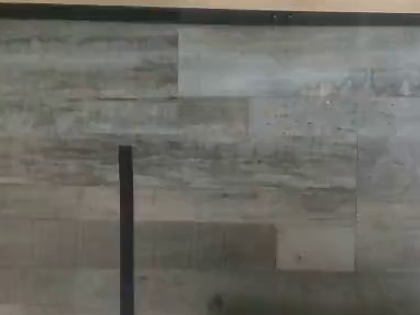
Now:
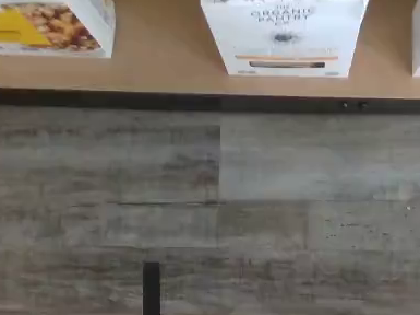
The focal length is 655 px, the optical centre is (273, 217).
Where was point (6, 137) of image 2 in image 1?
[5, 45]
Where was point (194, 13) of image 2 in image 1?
out of view
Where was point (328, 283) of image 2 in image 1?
[264, 162]
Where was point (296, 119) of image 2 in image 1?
[239, 30]
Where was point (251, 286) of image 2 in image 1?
[204, 164]
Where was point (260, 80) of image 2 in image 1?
out of view
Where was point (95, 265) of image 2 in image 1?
[80, 148]
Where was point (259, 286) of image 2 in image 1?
[210, 164]
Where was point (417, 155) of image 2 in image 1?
[335, 60]
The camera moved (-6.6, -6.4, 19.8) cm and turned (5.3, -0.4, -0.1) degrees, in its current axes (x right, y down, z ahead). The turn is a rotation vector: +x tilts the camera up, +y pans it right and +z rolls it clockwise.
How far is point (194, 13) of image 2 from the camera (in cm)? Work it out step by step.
Same point in image 1: out of view, so can't triangulate
Estimated depth ≈ 66.3 cm
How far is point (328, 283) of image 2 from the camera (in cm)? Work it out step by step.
Same point in image 1: (264, 162)
Lens distortion: small
With the camera's turn undone = (264, 162) rotated by (-5.3, 0.4, 0.1) degrees = (269, 223)
Parallax in y = 223 - 283 = -60 px
Pixels from centre = 223 - 217 = 6 px
Depth = (focal length × move down - pixels from centre × move ahead) / parallax = (655 × (-6.4) - 6 × 19.8) / (-60) = (-4192 - 118.8) / (-60) = -4310.8 / (-60) = 71.8 cm
